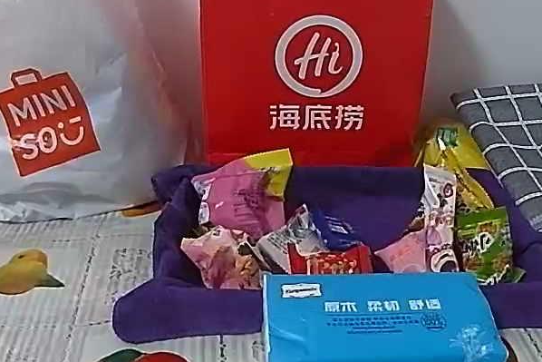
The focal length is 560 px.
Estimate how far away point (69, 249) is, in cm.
48.8
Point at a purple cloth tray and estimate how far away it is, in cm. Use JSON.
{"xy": [379, 200], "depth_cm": 58.8}
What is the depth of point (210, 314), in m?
0.41
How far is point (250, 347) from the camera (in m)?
0.41
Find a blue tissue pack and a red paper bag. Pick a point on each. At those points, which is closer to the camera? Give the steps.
Blue tissue pack: pixel (353, 344), depth ≈ 33.7 cm
Red paper bag: pixel (313, 24), depth ≈ 50.2 cm
Depths: 33.7 < 50.2
Closer: blue tissue pack
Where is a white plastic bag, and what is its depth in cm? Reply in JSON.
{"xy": [41, 82], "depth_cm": 44.3}
